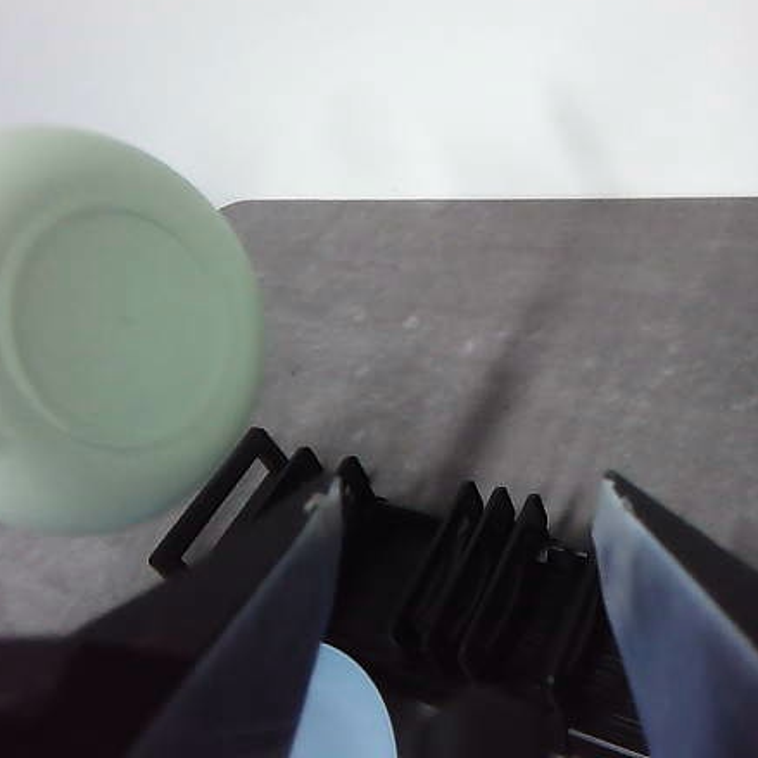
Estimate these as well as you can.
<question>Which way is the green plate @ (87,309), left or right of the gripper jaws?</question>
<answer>I'm going with left.</answer>
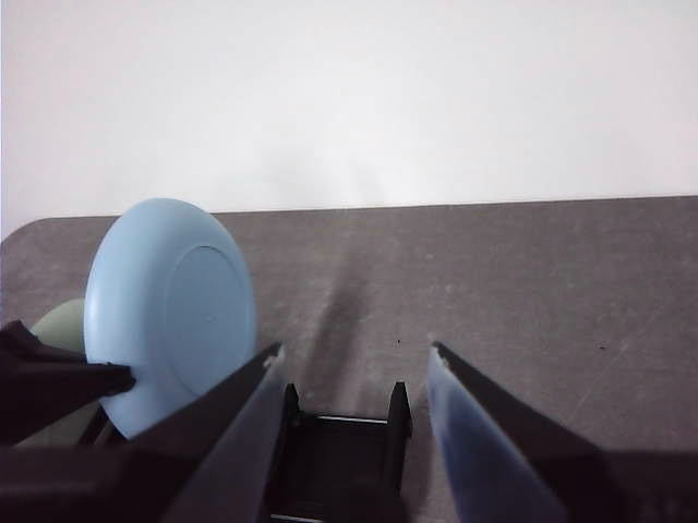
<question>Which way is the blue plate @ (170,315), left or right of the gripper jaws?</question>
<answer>I'm going with left.</answer>
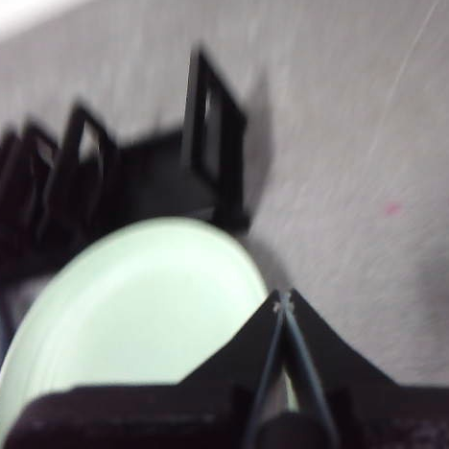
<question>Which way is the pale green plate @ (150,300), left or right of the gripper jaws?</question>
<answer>I'm going with left.</answer>
